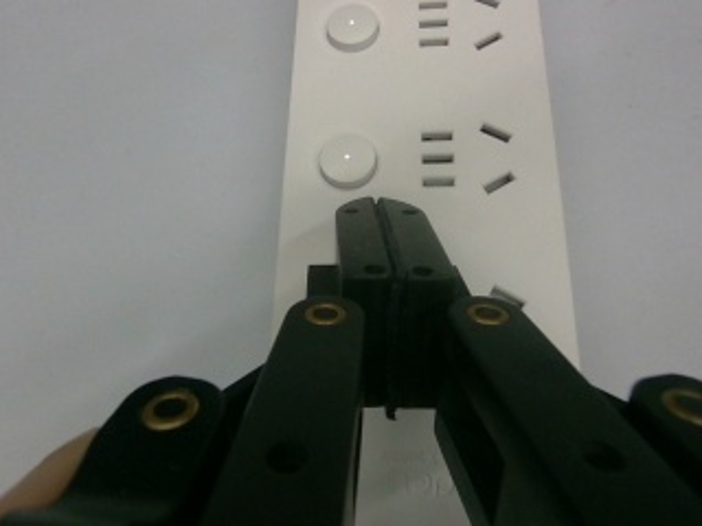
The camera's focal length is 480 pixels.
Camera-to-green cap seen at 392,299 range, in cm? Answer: This photo doesn't show any green cap.
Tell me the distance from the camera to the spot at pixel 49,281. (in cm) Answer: 15.7 centimeters
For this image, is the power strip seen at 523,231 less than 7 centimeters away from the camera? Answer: No
